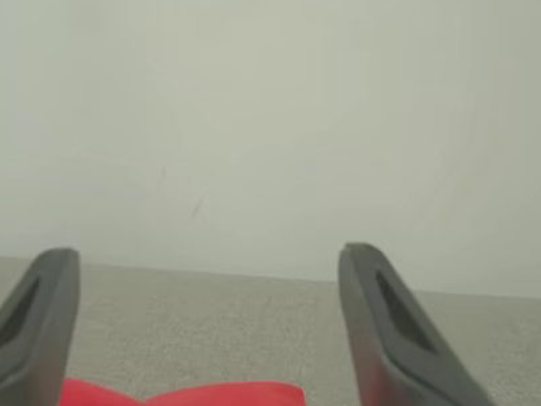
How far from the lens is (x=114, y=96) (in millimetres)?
644

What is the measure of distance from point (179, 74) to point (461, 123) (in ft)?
0.879

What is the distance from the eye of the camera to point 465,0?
58.9cm

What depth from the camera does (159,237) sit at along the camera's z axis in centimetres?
68.3

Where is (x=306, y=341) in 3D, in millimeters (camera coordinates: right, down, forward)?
(23, 88, 412)

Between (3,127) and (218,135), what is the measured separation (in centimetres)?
22.6

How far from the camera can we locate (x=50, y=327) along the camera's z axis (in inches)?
3.59

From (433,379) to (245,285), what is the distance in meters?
0.418

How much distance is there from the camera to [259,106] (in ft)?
2.073

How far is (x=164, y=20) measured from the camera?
619 millimetres

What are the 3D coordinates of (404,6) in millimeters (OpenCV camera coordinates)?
(117, -173, 595)

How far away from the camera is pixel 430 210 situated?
0.643m

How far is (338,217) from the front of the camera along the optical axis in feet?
2.148

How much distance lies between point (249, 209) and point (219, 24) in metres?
0.179

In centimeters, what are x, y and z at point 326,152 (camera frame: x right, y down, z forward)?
(5.3, -4.8, 63.8)

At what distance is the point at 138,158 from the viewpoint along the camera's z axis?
25.98 inches
